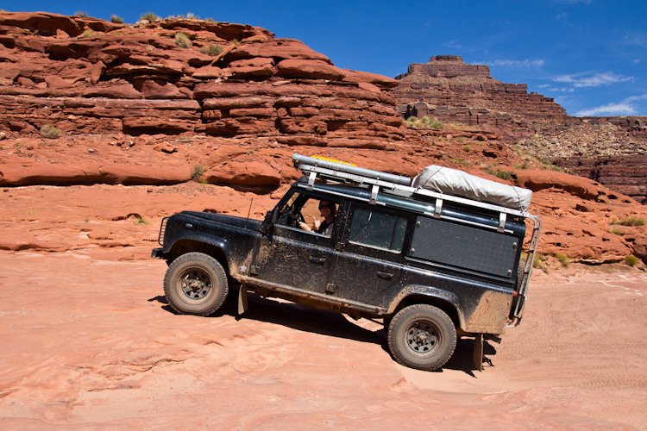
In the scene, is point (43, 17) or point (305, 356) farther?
point (43, 17)

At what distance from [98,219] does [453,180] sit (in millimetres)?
10875

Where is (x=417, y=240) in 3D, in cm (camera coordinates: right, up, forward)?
(125, -33, 514)

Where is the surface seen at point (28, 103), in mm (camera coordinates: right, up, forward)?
(-15864, 6016, 20781)

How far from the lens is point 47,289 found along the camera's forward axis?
6145mm

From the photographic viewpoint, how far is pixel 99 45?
23.6m

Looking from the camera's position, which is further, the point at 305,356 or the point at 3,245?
the point at 3,245

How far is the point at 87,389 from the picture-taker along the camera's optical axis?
3154mm

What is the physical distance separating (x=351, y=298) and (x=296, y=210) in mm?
1462

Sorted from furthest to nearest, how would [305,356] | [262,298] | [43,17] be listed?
[43,17] > [262,298] > [305,356]

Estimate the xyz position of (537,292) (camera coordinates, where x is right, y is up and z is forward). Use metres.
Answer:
(5.76, -2.08, 10.41)

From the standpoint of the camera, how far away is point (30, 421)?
2621 mm

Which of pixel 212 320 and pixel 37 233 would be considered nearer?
pixel 212 320

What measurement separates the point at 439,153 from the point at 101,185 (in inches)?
826

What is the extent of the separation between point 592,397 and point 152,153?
1844 centimetres

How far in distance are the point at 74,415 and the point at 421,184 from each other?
4448 mm

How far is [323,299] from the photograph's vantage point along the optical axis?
17.1 ft

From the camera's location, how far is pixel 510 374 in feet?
18.0

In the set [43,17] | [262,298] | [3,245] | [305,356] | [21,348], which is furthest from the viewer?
[43,17]

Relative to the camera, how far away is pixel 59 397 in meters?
2.99

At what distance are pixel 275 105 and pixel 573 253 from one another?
16.6 meters

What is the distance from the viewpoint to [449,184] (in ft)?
16.8

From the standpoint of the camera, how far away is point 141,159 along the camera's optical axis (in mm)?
17188
